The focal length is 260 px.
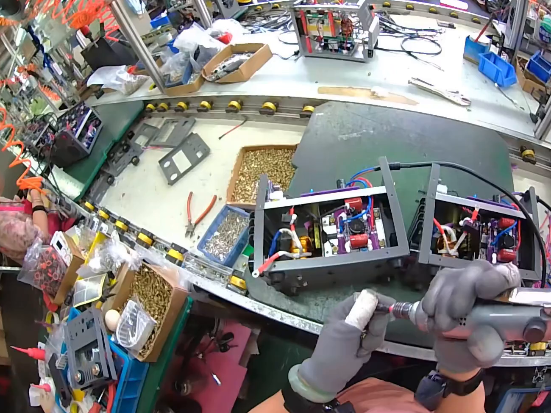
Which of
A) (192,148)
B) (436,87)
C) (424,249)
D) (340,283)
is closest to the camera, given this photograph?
(424,249)

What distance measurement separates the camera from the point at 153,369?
1.579 ft

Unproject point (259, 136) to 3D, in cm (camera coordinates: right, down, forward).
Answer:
(-5.6, -23.5, 84.8)

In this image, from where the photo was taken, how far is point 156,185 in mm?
883

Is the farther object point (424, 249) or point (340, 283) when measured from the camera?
point (340, 283)

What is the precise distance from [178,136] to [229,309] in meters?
0.683

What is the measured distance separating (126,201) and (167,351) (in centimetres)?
62.6

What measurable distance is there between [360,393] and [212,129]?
938 mm

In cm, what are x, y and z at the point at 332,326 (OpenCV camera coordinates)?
(6.5, 14.3, 28.0)

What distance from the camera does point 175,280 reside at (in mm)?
568

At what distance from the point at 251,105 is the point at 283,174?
0.332 meters

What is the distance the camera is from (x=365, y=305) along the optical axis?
10.39 inches

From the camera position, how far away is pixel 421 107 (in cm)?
62.9

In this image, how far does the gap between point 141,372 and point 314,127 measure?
2.578 feet

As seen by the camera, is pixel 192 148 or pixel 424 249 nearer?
pixel 424 249

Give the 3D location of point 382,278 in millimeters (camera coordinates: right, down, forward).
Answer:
(199, 138, 446)

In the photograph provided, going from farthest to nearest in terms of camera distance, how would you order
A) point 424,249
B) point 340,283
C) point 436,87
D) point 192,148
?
point 192,148, point 436,87, point 340,283, point 424,249

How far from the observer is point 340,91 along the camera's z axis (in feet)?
2.466

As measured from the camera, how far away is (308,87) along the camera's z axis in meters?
0.800

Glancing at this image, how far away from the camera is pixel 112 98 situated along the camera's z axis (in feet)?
4.141

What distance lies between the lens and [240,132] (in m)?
0.883

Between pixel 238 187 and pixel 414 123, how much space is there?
1.741ft
